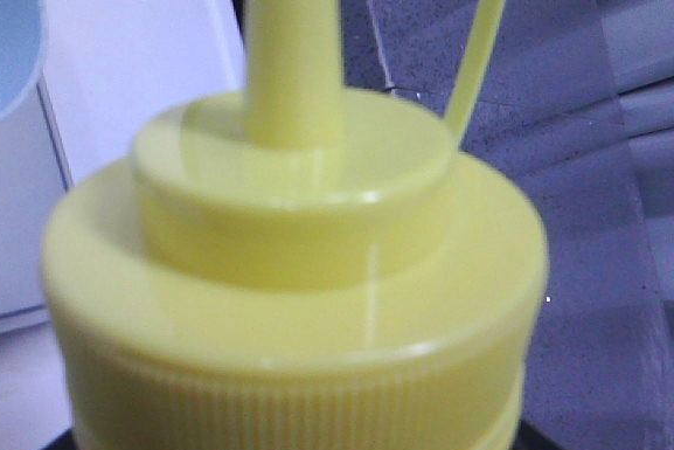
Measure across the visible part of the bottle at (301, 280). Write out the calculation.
Physical size ≈ 5.5 cm
Edge pixels: (44, 280), (544, 280)
Size in the image = 544 - 44 = 500 px
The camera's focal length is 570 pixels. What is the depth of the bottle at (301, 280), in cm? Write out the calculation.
Depth = focal length · physical size / size in the image = 570 · 5.5 / 500 = 6.3 cm
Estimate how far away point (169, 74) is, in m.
0.318
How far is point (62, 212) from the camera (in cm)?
7.1
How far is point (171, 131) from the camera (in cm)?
6.9
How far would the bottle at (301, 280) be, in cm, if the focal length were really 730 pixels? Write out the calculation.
Depth = focal length · physical size / size in the image = 730 · 5.5 / 500 = 8.0 cm
